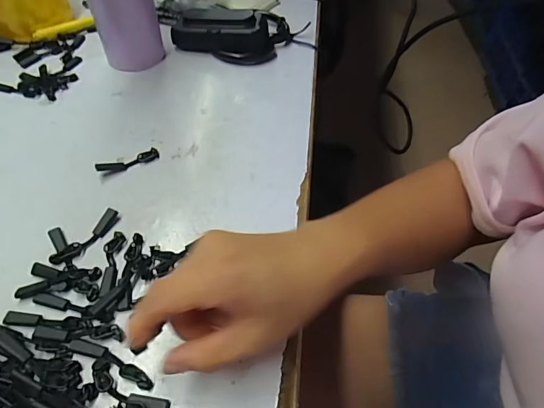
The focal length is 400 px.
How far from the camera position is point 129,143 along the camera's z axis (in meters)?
0.37

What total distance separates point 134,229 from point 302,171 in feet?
0.50

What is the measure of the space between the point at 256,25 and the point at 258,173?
18.7cm

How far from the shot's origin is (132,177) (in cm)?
34.5

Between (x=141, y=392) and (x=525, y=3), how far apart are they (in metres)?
1.39

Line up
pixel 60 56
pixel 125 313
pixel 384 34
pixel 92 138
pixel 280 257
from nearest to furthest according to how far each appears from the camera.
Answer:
pixel 280 257 → pixel 125 313 → pixel 92 138 → pixel 60 56 → pixel 384 34

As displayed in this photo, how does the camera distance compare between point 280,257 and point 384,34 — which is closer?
point 280,257

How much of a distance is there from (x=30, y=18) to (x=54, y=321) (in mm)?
399

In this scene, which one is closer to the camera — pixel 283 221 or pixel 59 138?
pixel 283 221

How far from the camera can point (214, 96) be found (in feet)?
1.36

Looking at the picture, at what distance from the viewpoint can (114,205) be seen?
32.6cm

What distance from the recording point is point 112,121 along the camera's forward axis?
38.8cm

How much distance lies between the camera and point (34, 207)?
0.33 meters

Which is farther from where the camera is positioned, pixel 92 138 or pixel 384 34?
pixel 384 34

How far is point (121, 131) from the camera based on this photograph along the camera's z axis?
381 mm

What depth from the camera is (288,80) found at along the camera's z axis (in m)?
0.44

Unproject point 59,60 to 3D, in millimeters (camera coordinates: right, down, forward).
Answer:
(-235, -159, 439)

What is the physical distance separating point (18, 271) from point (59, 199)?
6.9cm

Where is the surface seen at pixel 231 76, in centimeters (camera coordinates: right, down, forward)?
(-4.4, -14.1, 43.8)

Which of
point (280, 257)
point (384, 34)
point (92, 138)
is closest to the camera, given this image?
point (280, 257)

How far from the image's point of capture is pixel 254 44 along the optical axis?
0.44 m

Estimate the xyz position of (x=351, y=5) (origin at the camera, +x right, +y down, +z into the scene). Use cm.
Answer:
(14.3, -35.7, 71.3)

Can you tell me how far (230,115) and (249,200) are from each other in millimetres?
110
